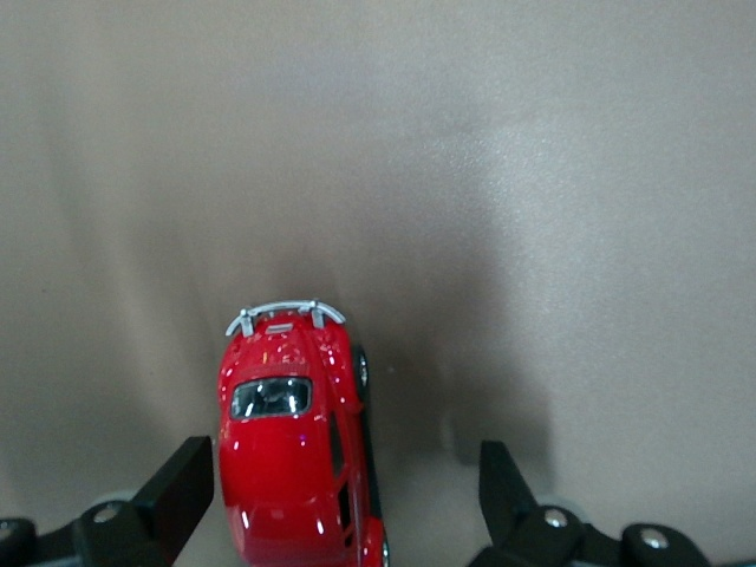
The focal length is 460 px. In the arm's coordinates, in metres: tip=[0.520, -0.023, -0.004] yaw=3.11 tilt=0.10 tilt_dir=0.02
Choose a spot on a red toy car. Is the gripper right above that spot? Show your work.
Red toy car: at (298, 467)
Where the gripper would land: (350, 451)
Gap right in the picture ≈ -0.007 m
Gap up in the picture ≈ 0.018 m (as if seen from straight overhead; perspective puts the point's pixel below the landing spot)
Picture right, in the arm's axes = (cos(yaw), sin(yaw)) = (cos(3.11), sin(3.11)) = (-1.000, 0.032)
Picture up, in the arm's axes = (-sin(yaw), cos(yaw)) = (-0.032, -1.000)
Move = gap right × picture right + gap up × picture up = -0.007 × (-1.000, 0.032) + 0.018 × (-0.032, -1.000) = (0.006, -0.018) m
Target = tip + move = (0.520, -0.023) + (0.006, -0.018) = (0.526, -0.041) m
Distance to move = √(0.006² + (-0.018)²) = 0.019 m
Lined up (within 0.02 m)? 0.019 < 0.02, so yes
